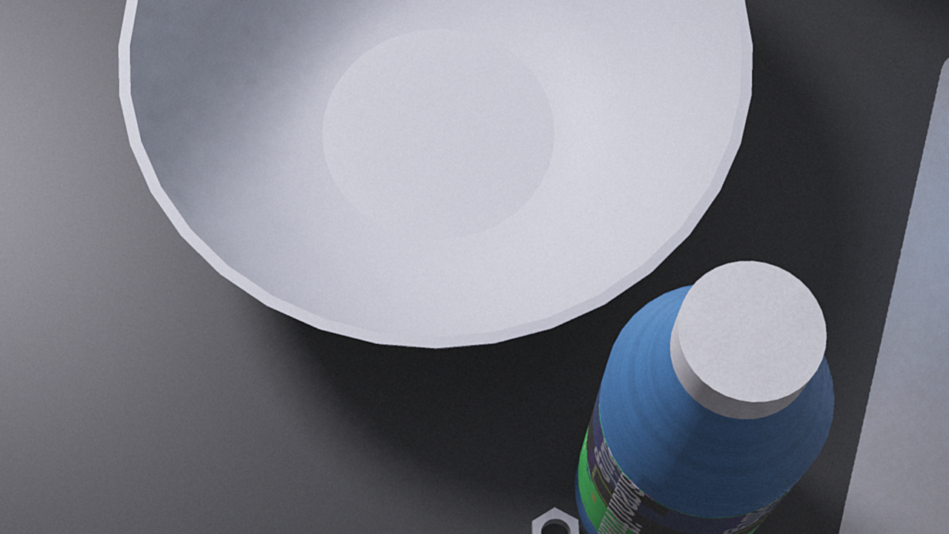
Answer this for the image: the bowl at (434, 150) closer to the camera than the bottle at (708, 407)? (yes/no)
no

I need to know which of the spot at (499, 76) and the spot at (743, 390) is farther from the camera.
the spot at (499, 76)

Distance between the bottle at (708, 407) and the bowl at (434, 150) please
182 mm

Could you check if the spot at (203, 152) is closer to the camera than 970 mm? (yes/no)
yes

